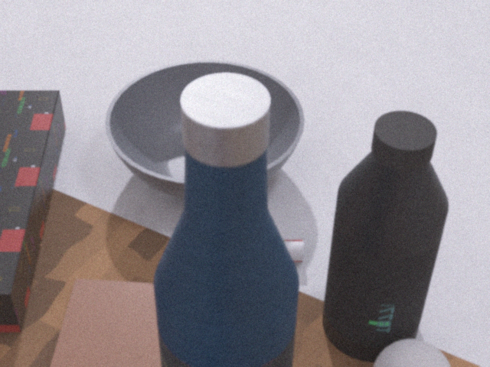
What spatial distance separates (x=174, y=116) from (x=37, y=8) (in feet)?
0.73

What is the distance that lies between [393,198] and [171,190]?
0.18 metres

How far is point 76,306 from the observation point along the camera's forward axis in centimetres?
49.5

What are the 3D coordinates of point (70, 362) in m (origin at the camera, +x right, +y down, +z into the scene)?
(-0.098, 0.101, 0.466)

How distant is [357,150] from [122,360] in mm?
246

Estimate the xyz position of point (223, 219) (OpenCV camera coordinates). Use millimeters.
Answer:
(-8, 13, 293)

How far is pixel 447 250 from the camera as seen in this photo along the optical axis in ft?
1.77

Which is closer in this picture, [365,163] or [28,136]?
[365,163]

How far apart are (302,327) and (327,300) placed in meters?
0.03

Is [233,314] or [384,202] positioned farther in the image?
[384,202]

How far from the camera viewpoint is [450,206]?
57.1cm

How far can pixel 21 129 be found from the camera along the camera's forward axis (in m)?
0.57

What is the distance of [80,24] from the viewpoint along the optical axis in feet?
2.41

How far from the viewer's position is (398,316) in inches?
17.63

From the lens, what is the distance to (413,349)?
16.98 inches

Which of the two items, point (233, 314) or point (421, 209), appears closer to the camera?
point (233, 314)

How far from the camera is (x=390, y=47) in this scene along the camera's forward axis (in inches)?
28.14
